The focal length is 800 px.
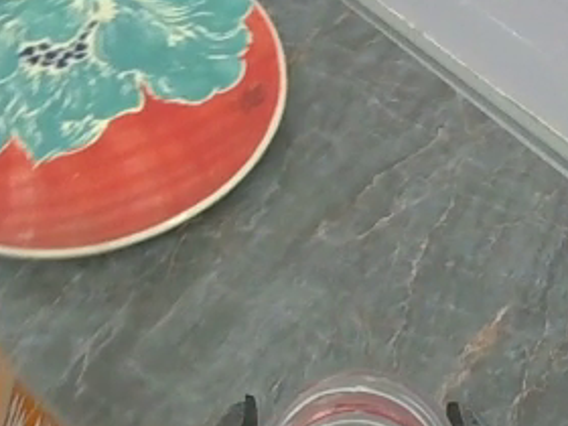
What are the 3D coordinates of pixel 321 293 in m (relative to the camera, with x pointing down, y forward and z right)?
(0.040, 0.396, 0.019)

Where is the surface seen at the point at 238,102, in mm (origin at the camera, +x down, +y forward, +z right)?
(-59, 447, -24)

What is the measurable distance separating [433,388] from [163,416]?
4.97 inches

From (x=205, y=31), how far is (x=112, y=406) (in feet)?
0.742

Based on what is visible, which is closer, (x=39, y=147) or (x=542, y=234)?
(x=542, y=234)

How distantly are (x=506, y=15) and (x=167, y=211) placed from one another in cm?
23.0

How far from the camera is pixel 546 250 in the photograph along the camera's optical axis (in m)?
0.401

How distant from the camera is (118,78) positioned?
474 mm

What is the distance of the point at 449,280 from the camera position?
39.5 centimetres

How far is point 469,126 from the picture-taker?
1.481 feet

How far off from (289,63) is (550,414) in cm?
25.6

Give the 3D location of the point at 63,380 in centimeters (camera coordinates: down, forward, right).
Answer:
(7.9, 38.0, -10.3)

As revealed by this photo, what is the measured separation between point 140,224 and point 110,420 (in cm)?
9.6

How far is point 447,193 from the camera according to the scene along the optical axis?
42.6cm

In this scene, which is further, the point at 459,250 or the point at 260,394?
the point at 459,250

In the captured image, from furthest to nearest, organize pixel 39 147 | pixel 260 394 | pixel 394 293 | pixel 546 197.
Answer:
pixel 39 147 → pixel 546 197 → pixel 394 293 → pixel 260 394

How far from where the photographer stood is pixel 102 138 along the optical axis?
0.449 m

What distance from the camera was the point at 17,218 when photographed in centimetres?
41.4

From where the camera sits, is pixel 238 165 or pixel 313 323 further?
pixel 238 165

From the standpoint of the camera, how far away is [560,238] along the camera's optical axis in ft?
1.329

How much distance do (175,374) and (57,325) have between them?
0.066 meters

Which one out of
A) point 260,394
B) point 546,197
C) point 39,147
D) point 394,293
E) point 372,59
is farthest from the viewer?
point 372,59

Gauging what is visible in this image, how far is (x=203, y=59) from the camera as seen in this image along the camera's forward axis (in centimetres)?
47.2
